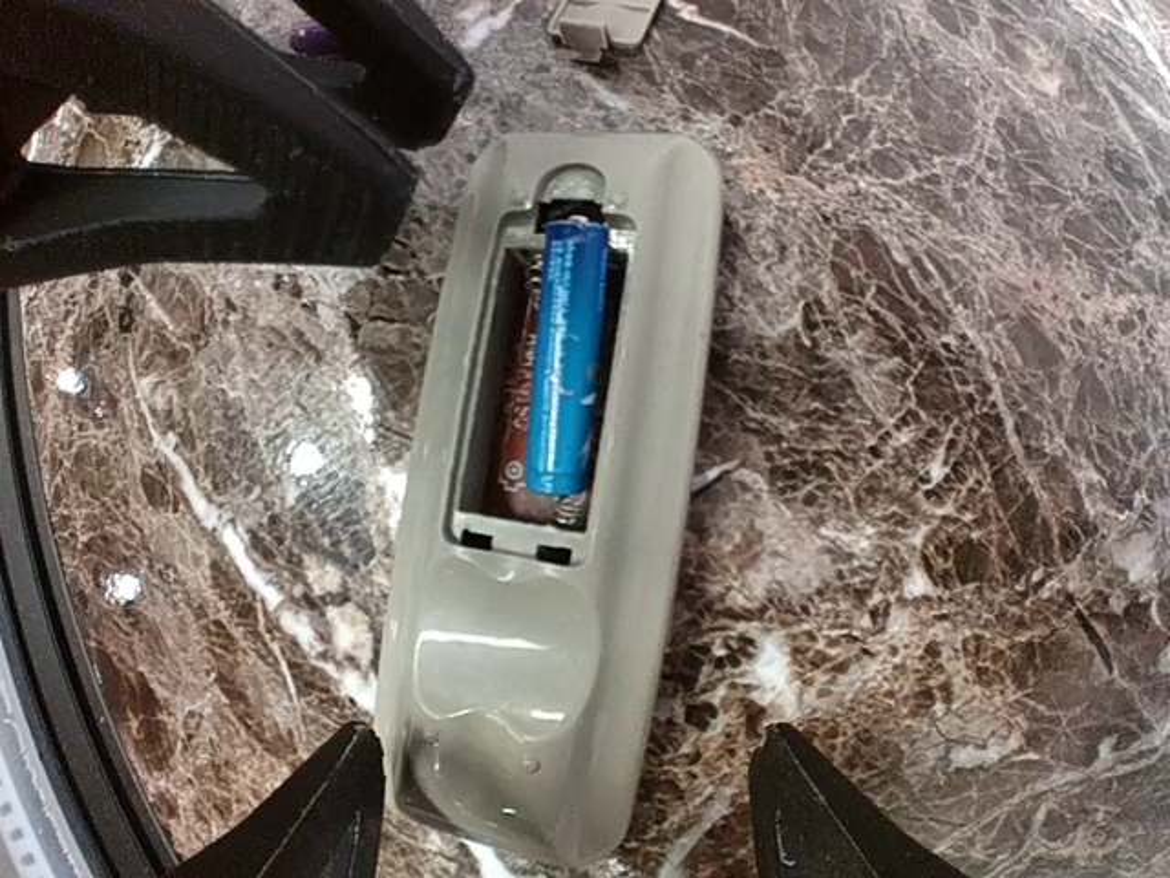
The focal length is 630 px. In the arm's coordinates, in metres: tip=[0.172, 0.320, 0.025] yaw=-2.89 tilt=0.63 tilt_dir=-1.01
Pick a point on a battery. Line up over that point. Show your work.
Battery: at (571, 333)
Going straight down, the gripper lands at: (570, 758)
Gap right in the image ≈ 0.003 m
Gap up in the image ≈ 0.067 m
Image right, in the arm's axes = (cos(yaw), sin(yaw)) = (cos(-2.89), sin(-2.89)) = (-0.969, -0.249)
Image up, in the arm's axes = (-sin(yaw), cos(yaw)) = (0.249, -0.969)
Move = gap right * image right + gap up * image up = 0.003 * (-0.969, -0.249) + 0.067 * (0.249, -0.969) = (0.014, -0.066) m
New position = tip + move = (0.172, 0.320) + (0.014, -0.066) = (0.186, 0.254) m
Distance to move = sqrt(0.014^2 + (-0.066)^2) = 0.067 m
Already lined up (within 0.02 m)? 0.067 >= 0.02, so no
